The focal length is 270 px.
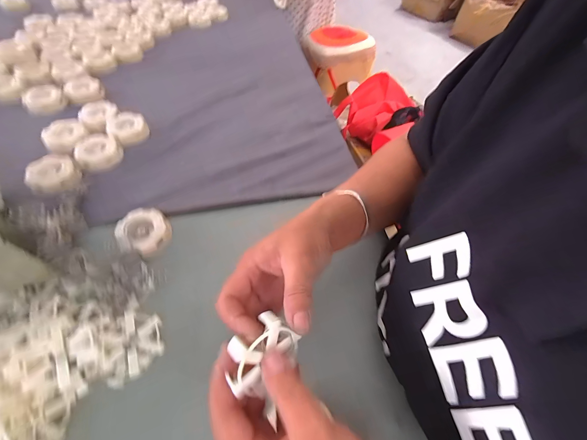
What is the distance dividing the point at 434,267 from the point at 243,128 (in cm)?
40.1

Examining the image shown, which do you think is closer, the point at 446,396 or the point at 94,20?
the point at 446,396

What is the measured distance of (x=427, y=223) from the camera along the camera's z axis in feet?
0.874

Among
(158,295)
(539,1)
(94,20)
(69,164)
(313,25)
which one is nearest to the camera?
(539,1)

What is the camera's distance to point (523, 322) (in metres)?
0.176

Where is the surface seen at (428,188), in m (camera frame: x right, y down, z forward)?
(0.137, -0.032, 0.277)

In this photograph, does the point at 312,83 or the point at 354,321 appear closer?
the point at 354,321

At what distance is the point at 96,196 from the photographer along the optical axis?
0.370 metres

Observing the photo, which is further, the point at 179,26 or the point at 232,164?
the point at 179,26

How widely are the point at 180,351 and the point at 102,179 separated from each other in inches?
10.79

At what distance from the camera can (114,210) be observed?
1.212 feet

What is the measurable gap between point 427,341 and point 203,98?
541 mm

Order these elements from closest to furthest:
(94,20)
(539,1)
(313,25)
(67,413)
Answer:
(539,1)
(67,413)
(94,20)
(313,25)

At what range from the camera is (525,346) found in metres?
0.176

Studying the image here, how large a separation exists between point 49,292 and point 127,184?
0.169m

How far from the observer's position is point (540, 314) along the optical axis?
166mm

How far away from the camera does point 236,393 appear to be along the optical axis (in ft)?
0.612

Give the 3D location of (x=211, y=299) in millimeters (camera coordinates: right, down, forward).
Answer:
(-99, 96, 329)

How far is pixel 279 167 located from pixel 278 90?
22.5 cm

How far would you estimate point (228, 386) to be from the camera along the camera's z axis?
191 mm

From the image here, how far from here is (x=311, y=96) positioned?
56.8 centimetres

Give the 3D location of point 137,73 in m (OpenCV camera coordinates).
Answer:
(-0.331, -0.311, 0.580)

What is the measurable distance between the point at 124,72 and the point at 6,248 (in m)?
0.476
